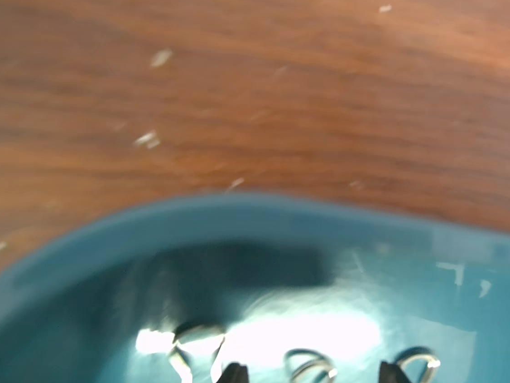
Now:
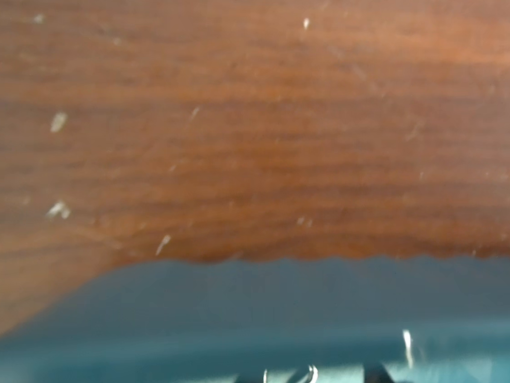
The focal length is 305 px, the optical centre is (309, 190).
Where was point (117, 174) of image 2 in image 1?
[205, 115]
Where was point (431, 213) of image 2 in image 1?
[461, 195]
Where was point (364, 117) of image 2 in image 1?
[419, 100]
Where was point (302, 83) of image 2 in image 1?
[373, 61]
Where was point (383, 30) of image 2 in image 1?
[446, 27]
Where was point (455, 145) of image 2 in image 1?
[489, 138]
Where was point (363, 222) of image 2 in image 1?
[404, 193]
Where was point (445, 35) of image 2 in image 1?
[494, 41]
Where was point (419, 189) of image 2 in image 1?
[454, 172]
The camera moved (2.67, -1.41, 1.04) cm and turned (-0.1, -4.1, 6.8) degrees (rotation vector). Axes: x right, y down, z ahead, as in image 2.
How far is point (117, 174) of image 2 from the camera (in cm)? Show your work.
Same point in image 1: (205, 115)
Lens distortion: small
With the camera's turn undone = (205, 115) rotated by (0.1, 4.1, -6.8) degrees = (221, 127)
Parallax in x = 221 - 117 = 104 px
Pixels from centre = 221 - 309 = -88 px
Depth = (focal length * move right - pixels from centre * move ahead) / parallax = (305 * 2.67 - (-88) * 1.04) / 104 = (814.35 - (-91.52)) / 104 = 905.87 / 104 = 8.7 cm
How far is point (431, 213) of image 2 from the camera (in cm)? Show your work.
Same point in image 1: (461, 195)
Lens distortion: small
With the camera's turn undone = (461, 195) rotated by (0.1, 4.1, -6.8) degrees = (489, 175)
Parallax in x = 489 - 431 = 58 px
Pixels from centre = 489 - 309 = 180 px
Depth = (focal length * move right - pixels from centre * move ahead) / parallax = (305 * 2.67 - 180 * 1.04) / 58 = (814.35 - 187.2) / 58 = 627.15 / 58 = 10.8 cm
